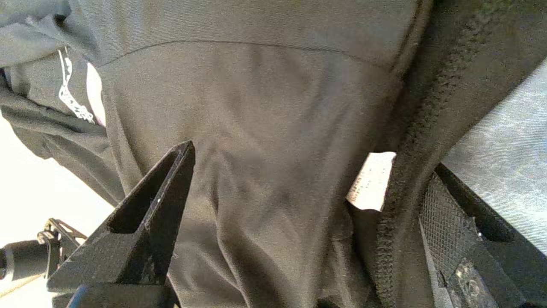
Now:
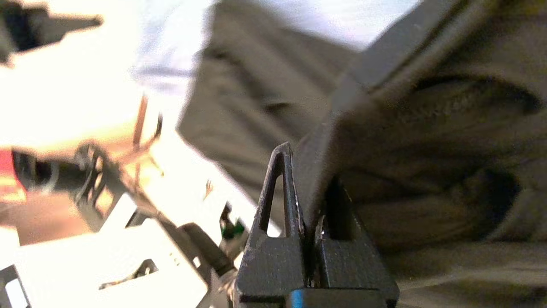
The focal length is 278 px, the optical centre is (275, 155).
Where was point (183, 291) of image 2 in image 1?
out of view
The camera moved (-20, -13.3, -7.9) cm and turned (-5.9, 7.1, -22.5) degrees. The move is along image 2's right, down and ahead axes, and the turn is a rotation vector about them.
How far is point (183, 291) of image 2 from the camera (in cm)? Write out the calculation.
Same point in image 1: out of view, so can't triangulate
Depth ≈ 49.0 cm
